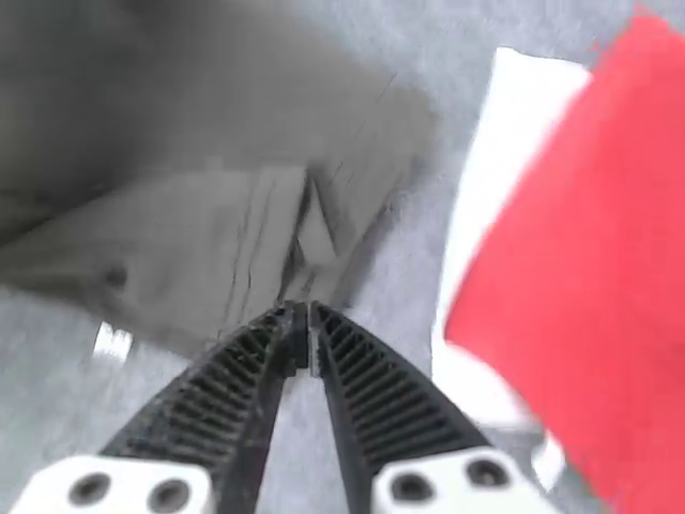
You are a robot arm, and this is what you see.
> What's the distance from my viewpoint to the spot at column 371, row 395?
Approximately 3.9 in.
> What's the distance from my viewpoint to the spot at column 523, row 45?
Approximately 7.8 in.
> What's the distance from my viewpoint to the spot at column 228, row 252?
Approximately 8.3 in.
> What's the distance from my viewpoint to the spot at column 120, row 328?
Approximately 8.5 in.
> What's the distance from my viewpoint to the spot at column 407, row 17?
Approximately 7.6 in.
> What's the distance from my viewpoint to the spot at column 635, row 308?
Approximately 7.6 in.
